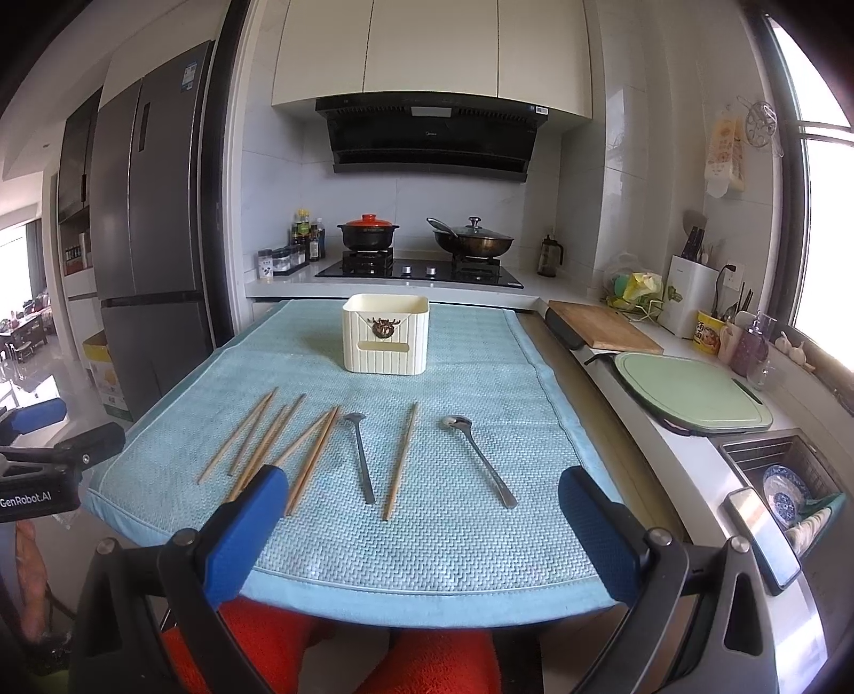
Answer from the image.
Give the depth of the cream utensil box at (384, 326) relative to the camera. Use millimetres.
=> 583 millimetres.
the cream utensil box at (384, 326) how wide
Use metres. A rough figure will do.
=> 0.15 metres.
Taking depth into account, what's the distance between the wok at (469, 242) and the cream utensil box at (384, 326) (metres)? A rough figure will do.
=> 0.70 metres.
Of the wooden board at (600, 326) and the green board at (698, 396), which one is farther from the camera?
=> The wooden board.
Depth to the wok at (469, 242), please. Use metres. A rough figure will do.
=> 1.12 metres.
